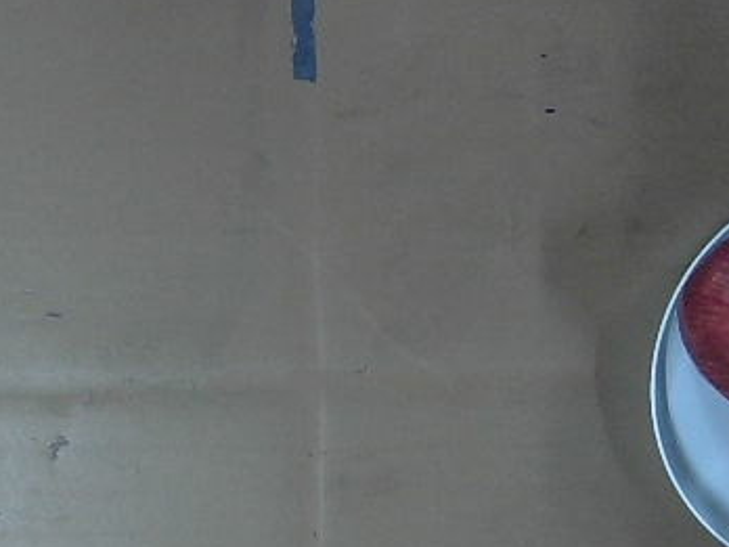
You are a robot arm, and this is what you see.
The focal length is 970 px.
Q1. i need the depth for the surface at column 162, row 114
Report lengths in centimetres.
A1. I'd estimate 43.3 cm.

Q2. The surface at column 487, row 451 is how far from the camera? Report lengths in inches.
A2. Looks like 17.6 in.

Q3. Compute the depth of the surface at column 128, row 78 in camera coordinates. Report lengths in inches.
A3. 17.0 in, roughly.

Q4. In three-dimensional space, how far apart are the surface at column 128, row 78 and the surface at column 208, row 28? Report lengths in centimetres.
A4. approx 4.1 cm

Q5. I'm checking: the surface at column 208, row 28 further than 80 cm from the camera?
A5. Nope.

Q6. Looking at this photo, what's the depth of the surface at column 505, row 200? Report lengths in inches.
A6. That's 17.5 in.

